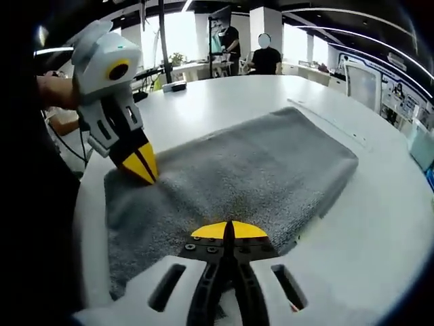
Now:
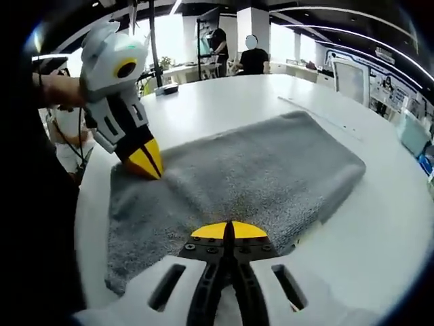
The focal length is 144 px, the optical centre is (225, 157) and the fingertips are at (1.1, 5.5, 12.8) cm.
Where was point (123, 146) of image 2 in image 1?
[117, 151]
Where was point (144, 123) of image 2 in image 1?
[138, 126]
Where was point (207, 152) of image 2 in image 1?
[202, 153]
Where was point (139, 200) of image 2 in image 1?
[135, 206]
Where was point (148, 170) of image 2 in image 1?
[143, 175]
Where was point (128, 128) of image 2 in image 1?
[122, 132]
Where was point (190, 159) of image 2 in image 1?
[186, 161]
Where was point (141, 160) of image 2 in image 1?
[135, 165]
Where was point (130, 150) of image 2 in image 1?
[124, 155]
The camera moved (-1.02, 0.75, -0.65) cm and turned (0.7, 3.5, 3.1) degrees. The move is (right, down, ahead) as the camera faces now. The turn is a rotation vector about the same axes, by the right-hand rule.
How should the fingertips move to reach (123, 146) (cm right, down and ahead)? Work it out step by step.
Match in image 1: (117, 151)
Lens distortion: too large to triangulate
Estimated depth ≈ 13.7 cm
Right of the camera ≈ -11.8 cm
Down from the camera ≈ -1.3 cm
Offset = (right, down, depth) - fingertips = (-11.8, -1.3, 13.7) - (1.1, 5.5, 12.8) = (-12.9, -6.8, 0.9) cm
Is that point where the fingertips would close? no
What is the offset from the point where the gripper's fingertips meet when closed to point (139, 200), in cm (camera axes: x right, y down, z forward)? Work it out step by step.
Match in image 1: (135, 206)
Lens distortion: too large to triangulate
Estimated depth ≈ 13.7 cm
Right of the camera ≈ -9.8 cm
Down from the camera ≈ 4.9 cm
Offset = (right, down, depth) - fingertips = (-9.8, 4.9, 13.7) - (1.1, 5.5, 12.8) = (-10.9, -0.6, 0.9) cm
Is that point where the fingertips would close? no
